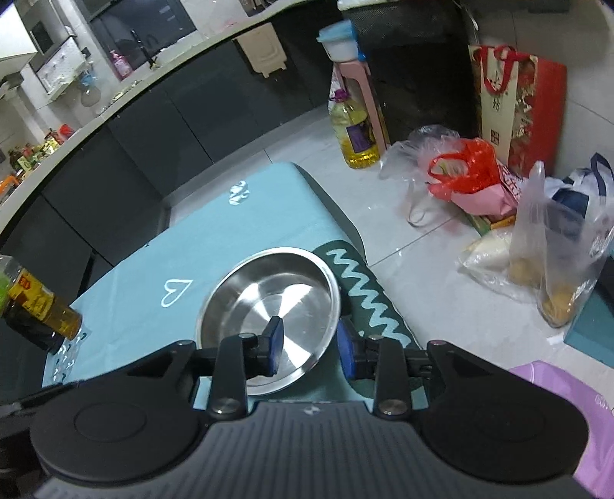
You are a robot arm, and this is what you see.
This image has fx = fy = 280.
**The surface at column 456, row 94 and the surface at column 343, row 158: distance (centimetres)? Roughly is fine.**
65cm

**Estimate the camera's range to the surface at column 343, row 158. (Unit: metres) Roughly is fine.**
1.29m

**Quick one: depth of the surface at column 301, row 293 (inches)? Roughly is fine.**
9in

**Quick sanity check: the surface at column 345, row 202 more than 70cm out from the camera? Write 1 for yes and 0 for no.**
1

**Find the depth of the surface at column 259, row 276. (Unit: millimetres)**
252mm

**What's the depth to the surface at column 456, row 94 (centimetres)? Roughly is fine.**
73cm

